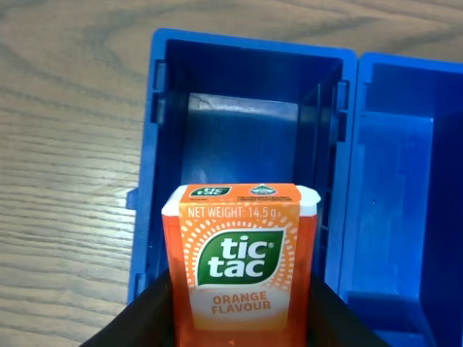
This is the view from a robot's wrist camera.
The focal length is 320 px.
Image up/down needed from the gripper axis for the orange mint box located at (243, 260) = up
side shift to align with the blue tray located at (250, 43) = right by 0.2 cm
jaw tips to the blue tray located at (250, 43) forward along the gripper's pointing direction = 9.0 cm
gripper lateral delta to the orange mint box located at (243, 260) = right by 0.3 cm
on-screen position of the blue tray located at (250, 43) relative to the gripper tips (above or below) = above
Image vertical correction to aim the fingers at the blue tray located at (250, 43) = up
